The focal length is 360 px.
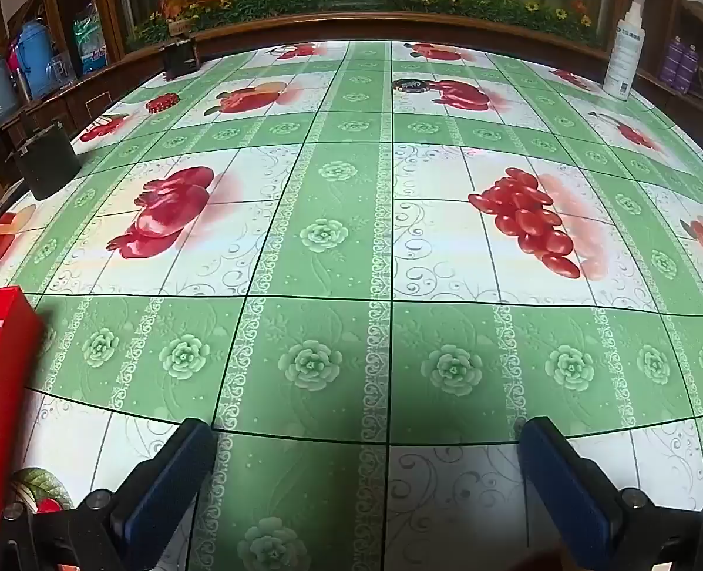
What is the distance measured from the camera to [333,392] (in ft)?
0.395

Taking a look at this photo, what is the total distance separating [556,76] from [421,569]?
591 mm

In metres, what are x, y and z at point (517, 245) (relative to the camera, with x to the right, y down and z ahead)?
(0.081, -0.021, 0.165)

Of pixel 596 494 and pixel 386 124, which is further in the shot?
pixel 386 124

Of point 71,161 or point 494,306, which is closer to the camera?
point 494,306

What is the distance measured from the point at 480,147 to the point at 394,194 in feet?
0.305

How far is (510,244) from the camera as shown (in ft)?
0.543

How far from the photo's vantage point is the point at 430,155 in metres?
0.222

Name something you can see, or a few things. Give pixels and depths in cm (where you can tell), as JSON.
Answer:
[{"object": "black cup", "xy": [47, 161]}, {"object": "green fruit-print tablecloth", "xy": [325, 237], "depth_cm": 17.2}, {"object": "dark round lid", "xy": [409, 85], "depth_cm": 32.0}]

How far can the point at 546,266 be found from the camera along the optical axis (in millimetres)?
156

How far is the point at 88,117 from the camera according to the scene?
0.990 m

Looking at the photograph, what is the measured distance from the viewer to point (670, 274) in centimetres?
15.3

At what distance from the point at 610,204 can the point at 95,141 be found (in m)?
0.485

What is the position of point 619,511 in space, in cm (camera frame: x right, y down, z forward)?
(5.7, 4.7, 5.0)

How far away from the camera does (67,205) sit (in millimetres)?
223

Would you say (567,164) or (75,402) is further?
(567,164)

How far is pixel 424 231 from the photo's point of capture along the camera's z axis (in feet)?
0.565

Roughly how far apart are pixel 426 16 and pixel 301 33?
1.277ft
